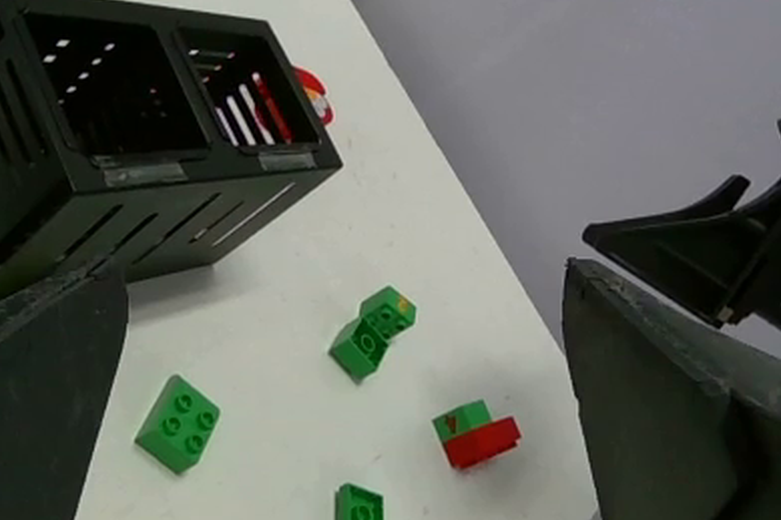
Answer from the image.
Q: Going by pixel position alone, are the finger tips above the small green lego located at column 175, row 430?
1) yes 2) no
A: 1
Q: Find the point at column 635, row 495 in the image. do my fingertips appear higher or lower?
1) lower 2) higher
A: 2
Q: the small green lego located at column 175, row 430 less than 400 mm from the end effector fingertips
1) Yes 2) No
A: 1
